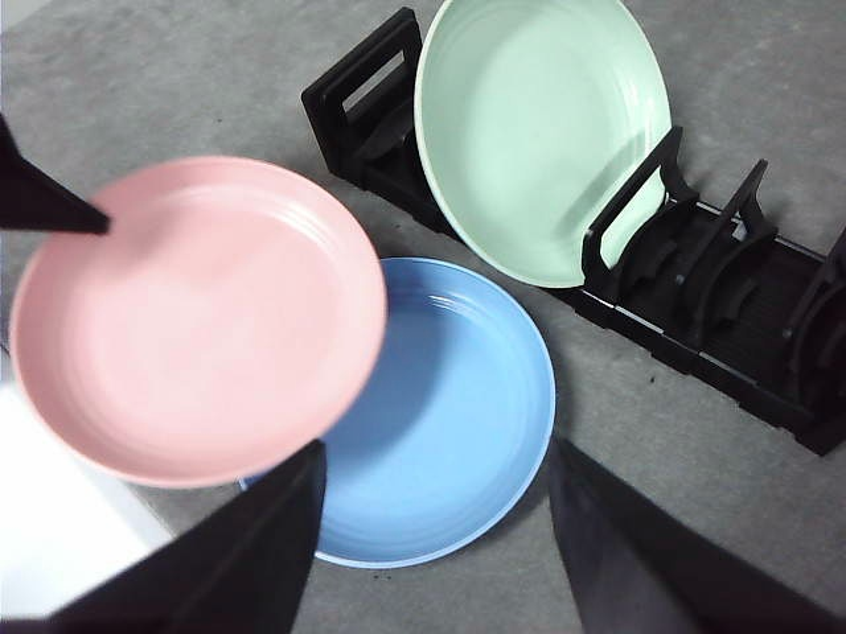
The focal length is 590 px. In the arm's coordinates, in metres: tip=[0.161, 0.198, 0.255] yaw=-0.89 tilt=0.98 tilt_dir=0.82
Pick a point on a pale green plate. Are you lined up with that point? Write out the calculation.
Pale green plate: at (542, 106)
Going straight down, the gripper lands at: (516, 619)
Error right in the picture: about 0.043 m
Error up in the picture: about 0.290 m
Picture right, in the arm's axes = (cos(yaw), sin(yaw)) = (cos(-0.89), sin(-0.89)) = (0.629, -0.777)
Picture up, in the arm's axes = (-sin(yaw), cos(yaw)) = (0.777, 0.629)
Move = error right * picture right + error up * picture up = 0.043 * (0.629, -0.777) + 0.290 * (0.777, 0.629) = (0.252, 0.149) m
Goal = tip + move = (0.161, 0.198) + (0.252, 0.149) = (0.413, 0.347) m
Length of the move = sqrt(0.252^2 + 0.149^2) = 0.293 m
Lined up (within 0.02 m)? 0.293 >= 0.02, so no
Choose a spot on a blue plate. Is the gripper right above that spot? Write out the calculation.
Blue plate: at (439, 448)
Going straight down, the gripper lands at: (516, 619)
Error right in the picture: about -0.039 m
Error up in the picture: about 0.091 m
Picture right, in the arm's axes = (cos(yaw), sin(yaw)) = (cos(-0.89), sin(-0.89)) = (0.629, -0.777)
Picture up, in the arm's axes = (-sin(yaw), cos(yaw)) = (0.777, 0.629)
Move = error right * picture right + error up * picture up = -0.039 * (0.629, -0.777) + 0.091 * (0.777, 0.629) = (0.046, 0.088) m
Goal = tip + move = (0.161, 0.198) + (0.046, 0.088) = (0.207, 0.286) m
Length of the move = sqrt(0.046^2 + 0.088^2) = 0.099 m
Lined up (within 0.02 m)? 0.099 >= 0.02, so no
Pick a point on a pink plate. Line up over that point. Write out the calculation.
Pink plate: at (192, 342)
Going straight down, the gripper lands at: (516, 619)
Error right in the picture: about -0.169 m
Error up in the picture: about 0.132 m
Picture right, in the arm's axes = (cos(yaw), sin(yaw)) = (cos(-0.89), sin(-0.89)) = (0.629, -0.777)
Picture up, in the arm's axes = (-sin(yaw), cos(yaw)) = (0.777, 0.629)
Move = error right * picture right + error up * picture up = -0.169 * (0.629, -0.777) + 0.132 * (0.777, 0.629) = (-0.004, 0.214) m
Goal = tip + move = (0.161, 0.198) + (-0.004, 0.214) = (0.157, 0.412) m
Length of the move = sqrt((-0.004)^2 + 0.214^2) = 0.214 m
Lined up to begin with (within 0.02 m)? 0.214 >= 0.02, so no
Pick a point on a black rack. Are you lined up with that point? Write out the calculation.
Black rack: at (738, 307)
Going straight down, the gripper lands at: (516, 619)
Error right in the picture: about 0.149 m
Error up in the picture: about 0.170 m
Picture right, in the arm's axes = (cos(yaw), sin(yaw)) = (cos(-0.89), sin(-0.89)) = (0.629, -0.777)
Picture up, in the arm's axes = (-sin(yaw), cos(yaw)) = (0.777, 0.629)
Move = error right * picture right + error up * picture up = 0.149 * (0.629, -0.777) + 0.170 * (0.777, 0.629) = (0.226, -0.009) m
Goal = tip + move = (0.161, 0.198) + (0.226, -0.009) = (0.387, 0.189) m
Length of the move = sqrt(0.226^2 + (-0.009)^2) = 0.226 m
Lined up (within 0.02 m)? 0.226 >= 0.02, so no
